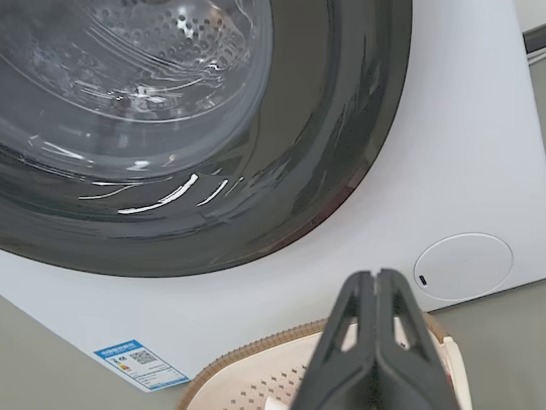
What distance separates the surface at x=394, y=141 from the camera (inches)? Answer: 16.3 inches
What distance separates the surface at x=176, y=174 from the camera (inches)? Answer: 18.0 inches
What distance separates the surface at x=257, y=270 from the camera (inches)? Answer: 21.0 inches
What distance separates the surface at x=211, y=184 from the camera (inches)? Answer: 17.6 inches
